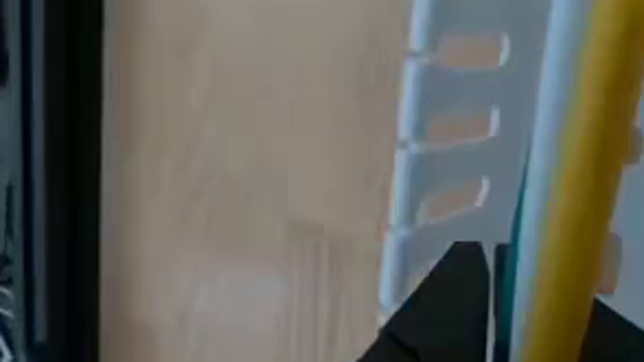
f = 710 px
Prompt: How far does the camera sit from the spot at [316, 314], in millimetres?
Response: approximately 196 millimetres

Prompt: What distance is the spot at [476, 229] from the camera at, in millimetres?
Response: approximately 158 millimetres

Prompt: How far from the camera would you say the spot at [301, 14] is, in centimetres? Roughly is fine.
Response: approximately 18 centimetres

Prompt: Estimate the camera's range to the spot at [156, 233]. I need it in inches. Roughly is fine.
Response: approximately 9 inches

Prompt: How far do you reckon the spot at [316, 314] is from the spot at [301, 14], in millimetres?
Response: approximately 80 millimetres

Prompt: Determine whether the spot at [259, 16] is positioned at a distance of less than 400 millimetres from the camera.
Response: yes

